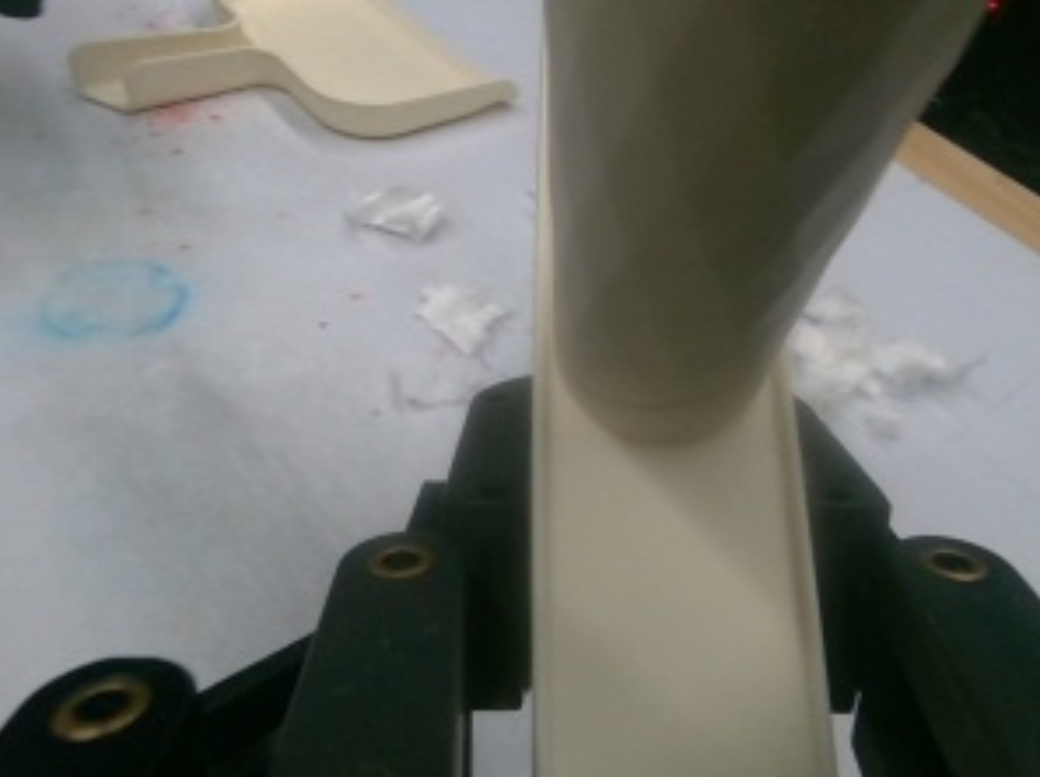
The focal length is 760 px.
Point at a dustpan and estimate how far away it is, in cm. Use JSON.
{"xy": [344, 54], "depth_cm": 41.2}
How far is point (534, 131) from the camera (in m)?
0.392
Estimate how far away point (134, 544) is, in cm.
21.8
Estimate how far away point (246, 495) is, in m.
0.233
